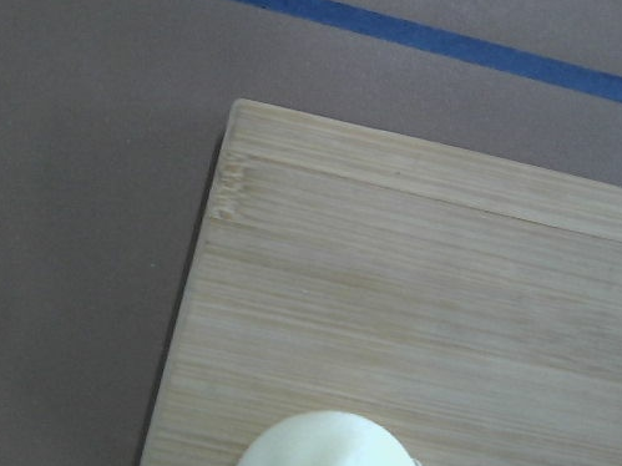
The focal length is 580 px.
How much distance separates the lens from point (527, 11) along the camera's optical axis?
0.726ft

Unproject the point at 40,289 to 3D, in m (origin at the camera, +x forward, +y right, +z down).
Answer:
(0.191, -0.090, 0.019)

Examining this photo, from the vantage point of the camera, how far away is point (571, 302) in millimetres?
190

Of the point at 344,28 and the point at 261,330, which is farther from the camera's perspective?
the point at 344,28

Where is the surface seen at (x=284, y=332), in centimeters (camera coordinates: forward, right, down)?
(17.9, -0.8, 3.1)

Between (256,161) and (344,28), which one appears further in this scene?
(344,28)

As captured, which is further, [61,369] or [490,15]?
[490,15]

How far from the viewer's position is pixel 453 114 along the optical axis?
0.212 m

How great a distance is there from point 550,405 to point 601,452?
22 mm

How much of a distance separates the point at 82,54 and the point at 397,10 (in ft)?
0.379

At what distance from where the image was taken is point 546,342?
18.7 centimetres

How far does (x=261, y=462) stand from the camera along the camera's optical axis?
163mm

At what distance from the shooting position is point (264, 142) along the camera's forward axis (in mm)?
188

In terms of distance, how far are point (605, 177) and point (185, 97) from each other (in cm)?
15.7

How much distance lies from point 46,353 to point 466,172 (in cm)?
15.1

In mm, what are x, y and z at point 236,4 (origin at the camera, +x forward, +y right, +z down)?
(211, -27, -84)

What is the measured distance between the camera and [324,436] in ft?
0.530

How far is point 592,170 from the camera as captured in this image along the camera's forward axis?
0.702 feet

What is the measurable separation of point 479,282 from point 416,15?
0.103 m

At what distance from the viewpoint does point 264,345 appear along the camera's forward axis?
7.02 inches

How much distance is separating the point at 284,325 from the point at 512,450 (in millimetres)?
82
